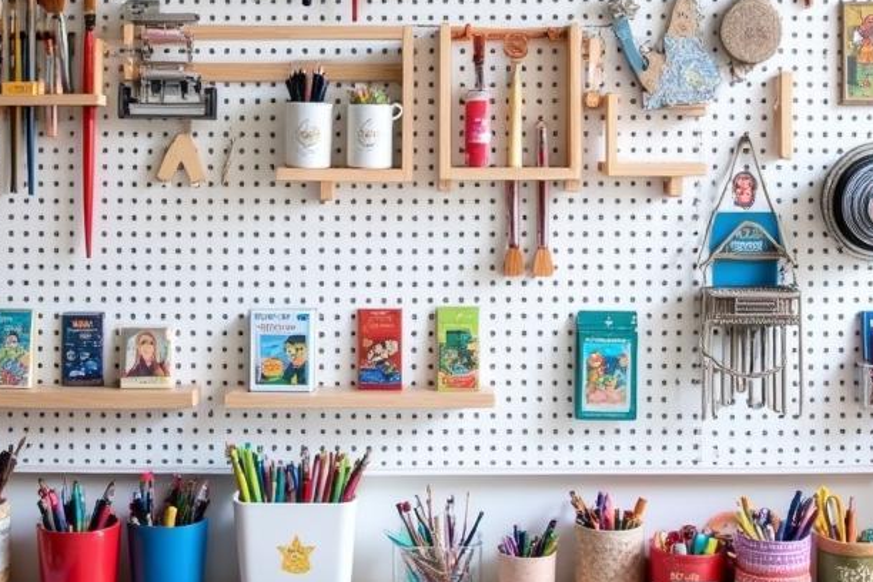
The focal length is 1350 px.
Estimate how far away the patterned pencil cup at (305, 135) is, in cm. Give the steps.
Edges: (307, 101), (307, 170)
Actual size ≈ 10.5 cm
Size in pixels = 170 - 101 = 69 px
Distance from the camera = focal length · actual size / size in pixels = 1350 · 10.5 / 69 = 205.4 cm
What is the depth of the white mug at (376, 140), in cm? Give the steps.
Edges: (373, 102), (373, 170)
Actual size ≈ 10.5 cm
Size in pixels = 170 - 102 = 68 px
Distance from the camera = focal length · actual size / size in pixels = 1350 · 10.5 / 68 = 208.5 cm
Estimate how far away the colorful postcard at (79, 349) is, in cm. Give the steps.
Edges: (81, 312), (81, 387)
Actual size ≈ 11.9 cm
Size in pixels = 387 - 312 = 75 px
Distance from the camera = focal length · actual size / size in pixels = 1350 · 11.9 / 75 = 214.2 cm
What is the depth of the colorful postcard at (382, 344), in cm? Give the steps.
Edges: (379, 307), (379, 391)
Actual size ≈ 13.2 cm
Size in pixels = 391 - 307 = 84 px
Distance from the camera = focal length · actual size / size in pixels = 1350 · 13.2 / 84 = 212.1 cm
